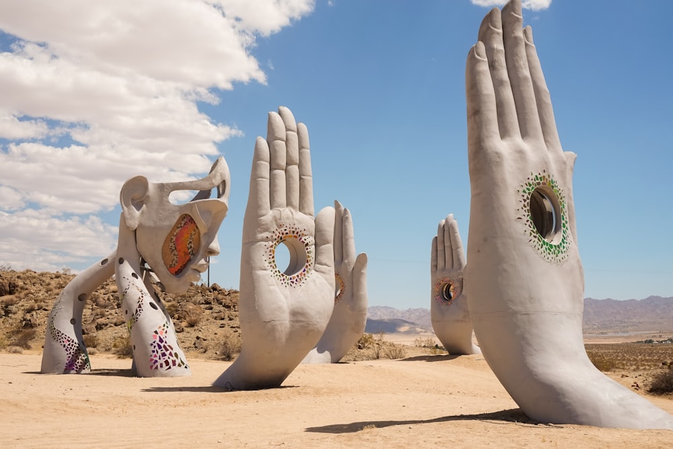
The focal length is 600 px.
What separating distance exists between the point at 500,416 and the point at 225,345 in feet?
47.4

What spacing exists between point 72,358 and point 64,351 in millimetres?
225

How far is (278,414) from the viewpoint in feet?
27.4

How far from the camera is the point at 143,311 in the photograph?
1307cm

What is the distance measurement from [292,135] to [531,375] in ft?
23.1

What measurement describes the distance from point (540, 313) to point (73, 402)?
7039 millimetres

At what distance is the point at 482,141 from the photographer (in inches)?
278

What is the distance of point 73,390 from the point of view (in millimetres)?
10617

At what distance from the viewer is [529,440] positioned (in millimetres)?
5496

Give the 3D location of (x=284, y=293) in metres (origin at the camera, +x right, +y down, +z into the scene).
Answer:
(-0.95, 1.26, 11.05)

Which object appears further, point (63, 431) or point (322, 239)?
point (322, 239)

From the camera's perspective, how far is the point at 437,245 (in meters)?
20.8

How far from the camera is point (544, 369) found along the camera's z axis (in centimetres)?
642

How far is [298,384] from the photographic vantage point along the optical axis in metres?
11.9

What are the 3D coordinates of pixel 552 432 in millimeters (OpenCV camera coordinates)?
(2053, 1970, 5738)

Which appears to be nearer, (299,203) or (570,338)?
(570,338)

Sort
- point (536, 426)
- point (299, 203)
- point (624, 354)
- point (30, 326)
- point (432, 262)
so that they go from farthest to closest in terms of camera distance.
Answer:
point (624, 354)
point (30, 326)
point (432, 262)
point (299, 203)
point (536, 426)

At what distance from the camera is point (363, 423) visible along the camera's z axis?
7.16 metres

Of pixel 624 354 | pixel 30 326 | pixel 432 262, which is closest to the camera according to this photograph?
pixel 432 262

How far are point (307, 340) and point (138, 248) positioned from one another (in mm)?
5118

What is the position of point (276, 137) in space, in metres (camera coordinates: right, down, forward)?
(-1.14, -1.67, 11.62)

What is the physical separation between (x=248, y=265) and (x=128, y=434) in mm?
4542

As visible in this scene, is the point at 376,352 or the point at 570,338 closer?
the point at 570,338
